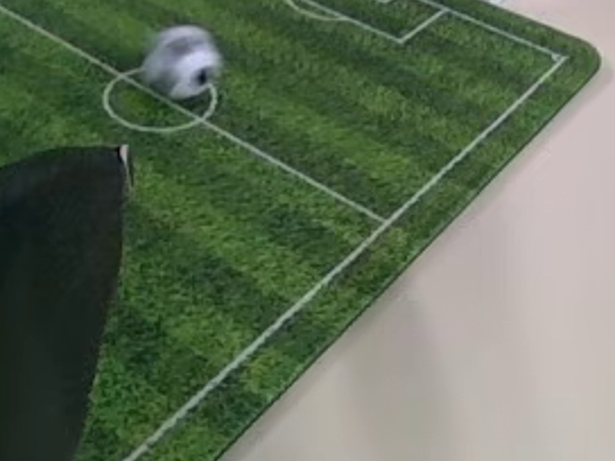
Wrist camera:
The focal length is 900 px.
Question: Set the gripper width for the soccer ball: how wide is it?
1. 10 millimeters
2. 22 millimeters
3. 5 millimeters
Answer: 2. 22 millimeters

